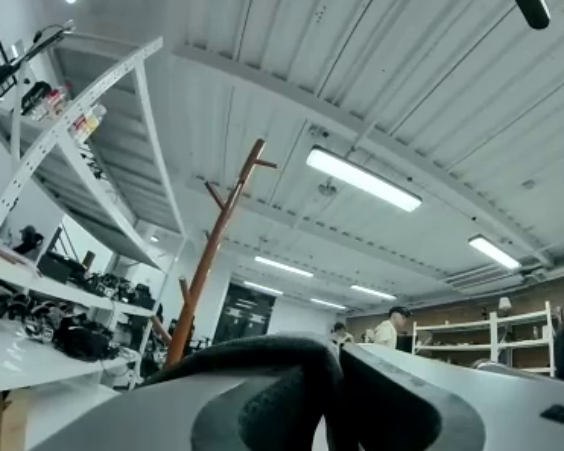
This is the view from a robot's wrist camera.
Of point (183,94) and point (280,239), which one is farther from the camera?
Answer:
point (280,239)
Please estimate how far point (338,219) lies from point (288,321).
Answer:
3.91 m
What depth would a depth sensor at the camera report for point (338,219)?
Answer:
3.35 m
